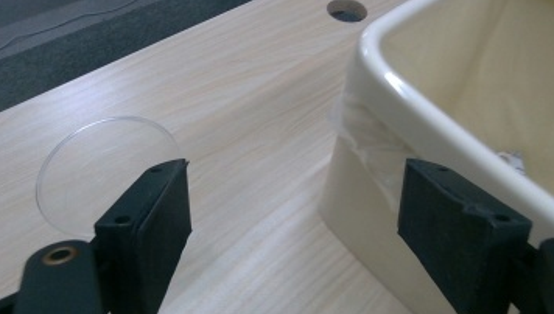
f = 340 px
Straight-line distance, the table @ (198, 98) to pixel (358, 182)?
19.3 centimeters.

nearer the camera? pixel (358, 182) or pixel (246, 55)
Pixel (358, 182).

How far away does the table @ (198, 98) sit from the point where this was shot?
32.1 centimeters.

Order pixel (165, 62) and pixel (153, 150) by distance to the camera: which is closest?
Pixel (153, 150).

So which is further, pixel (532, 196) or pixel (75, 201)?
Pixel (75, 201).

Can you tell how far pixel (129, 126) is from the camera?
29.8 centimeters.

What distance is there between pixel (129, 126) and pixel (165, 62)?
8.7 centimeters.

